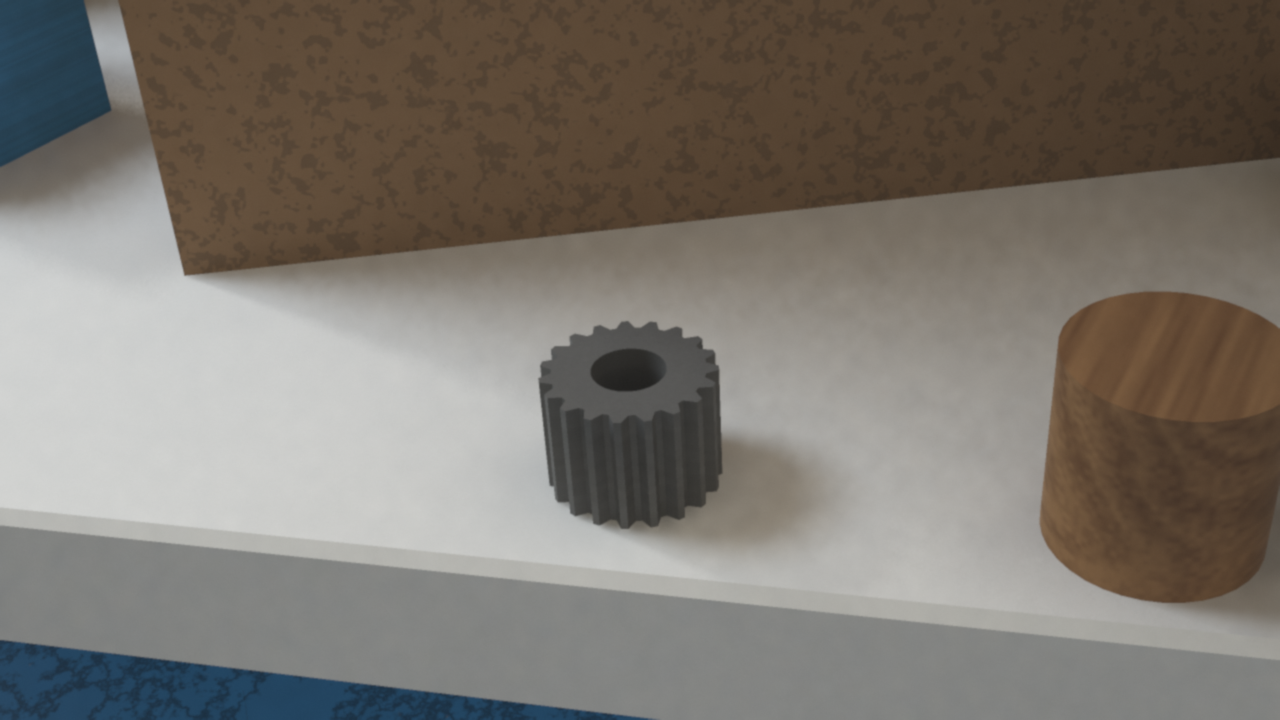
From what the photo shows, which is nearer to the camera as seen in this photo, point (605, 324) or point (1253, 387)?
point (1253, 387)

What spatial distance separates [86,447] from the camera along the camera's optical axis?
276mm

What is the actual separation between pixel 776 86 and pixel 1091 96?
2.51 inches

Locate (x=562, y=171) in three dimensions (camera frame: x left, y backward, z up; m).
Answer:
(0.015, -0.320, 0.037)

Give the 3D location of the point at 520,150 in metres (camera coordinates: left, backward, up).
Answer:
(0.023, -0.316, 0.040)

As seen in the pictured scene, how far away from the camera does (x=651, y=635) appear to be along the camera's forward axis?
246 millimetres

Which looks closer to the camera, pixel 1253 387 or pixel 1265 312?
pixel 1253 387

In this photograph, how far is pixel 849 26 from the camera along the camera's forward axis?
1.020ft

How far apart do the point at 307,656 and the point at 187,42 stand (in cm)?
11.3

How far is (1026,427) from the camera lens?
267 mm

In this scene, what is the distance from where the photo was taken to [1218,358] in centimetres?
22.6

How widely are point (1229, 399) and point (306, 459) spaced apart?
14.3cm

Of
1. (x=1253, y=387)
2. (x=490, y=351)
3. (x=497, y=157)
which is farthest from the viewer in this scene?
(x=497, y=157)

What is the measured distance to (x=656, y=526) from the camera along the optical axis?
0.824 feet

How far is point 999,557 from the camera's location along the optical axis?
241mm

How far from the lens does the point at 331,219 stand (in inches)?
12.58

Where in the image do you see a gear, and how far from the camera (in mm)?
(632, 432), 243 mm

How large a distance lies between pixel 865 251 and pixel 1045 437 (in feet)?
0.214
